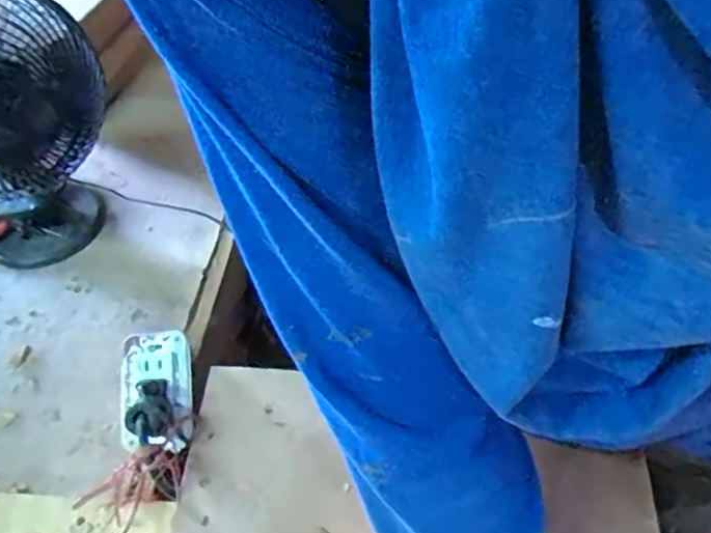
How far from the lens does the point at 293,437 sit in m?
0.55

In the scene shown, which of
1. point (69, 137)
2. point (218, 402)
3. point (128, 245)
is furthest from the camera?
point (128, 245)

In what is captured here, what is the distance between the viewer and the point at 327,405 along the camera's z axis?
0.29 m

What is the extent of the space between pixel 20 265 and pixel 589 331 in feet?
2.22

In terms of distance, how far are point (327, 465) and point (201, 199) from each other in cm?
41.5

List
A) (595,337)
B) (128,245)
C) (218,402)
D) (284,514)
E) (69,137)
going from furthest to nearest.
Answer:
(128,245)
(69,137)
(218,402)
(284,514)
(595,337)

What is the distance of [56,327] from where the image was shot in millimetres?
662

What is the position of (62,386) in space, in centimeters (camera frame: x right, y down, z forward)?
(-30.6, 12.6, 61.9)

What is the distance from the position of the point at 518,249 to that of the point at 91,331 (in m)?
0.58

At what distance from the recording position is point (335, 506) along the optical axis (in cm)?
50.6

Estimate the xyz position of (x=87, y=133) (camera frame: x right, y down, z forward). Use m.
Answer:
(-0.307, -0.152, 0.685)

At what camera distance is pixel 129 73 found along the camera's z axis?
0.89 metres

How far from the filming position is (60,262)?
71.1 centimetres

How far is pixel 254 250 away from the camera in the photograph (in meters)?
0.27

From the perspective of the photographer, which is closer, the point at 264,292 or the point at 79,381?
the point at 264,292

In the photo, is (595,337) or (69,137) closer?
(595,337)

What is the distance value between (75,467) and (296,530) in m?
0.23

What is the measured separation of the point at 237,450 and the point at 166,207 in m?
0.37

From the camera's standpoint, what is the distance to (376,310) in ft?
0.85

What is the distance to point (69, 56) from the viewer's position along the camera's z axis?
0.62 m

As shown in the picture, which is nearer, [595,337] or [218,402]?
[595,337]

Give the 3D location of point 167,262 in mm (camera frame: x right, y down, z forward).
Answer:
(-228, -4, 724)

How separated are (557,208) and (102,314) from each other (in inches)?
23.74
